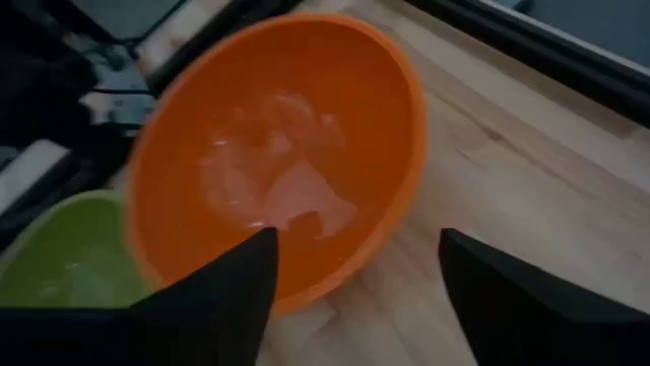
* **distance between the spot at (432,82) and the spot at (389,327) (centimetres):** 21.6
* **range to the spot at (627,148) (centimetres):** 22.8
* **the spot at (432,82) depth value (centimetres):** 30.7
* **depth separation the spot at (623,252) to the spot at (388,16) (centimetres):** 15.1
